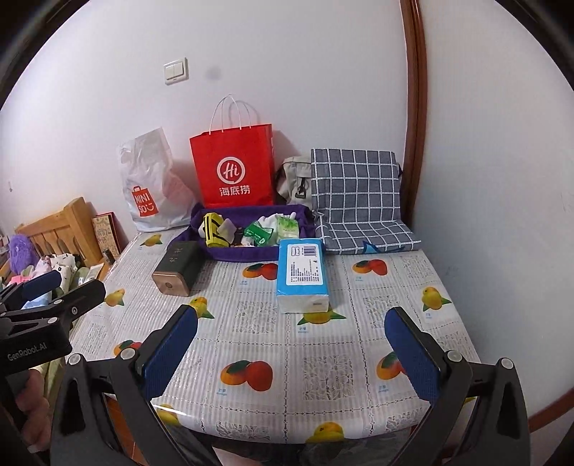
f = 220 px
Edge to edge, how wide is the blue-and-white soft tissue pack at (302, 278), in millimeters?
Just about 88 millimeters.

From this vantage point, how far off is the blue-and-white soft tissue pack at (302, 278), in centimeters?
The depth is 38.8 centimeters.

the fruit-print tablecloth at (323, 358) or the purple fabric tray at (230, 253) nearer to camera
The fruit-print tablecloth, I think.

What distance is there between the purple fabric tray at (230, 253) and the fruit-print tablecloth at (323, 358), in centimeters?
Close to 31.4 centimeters.

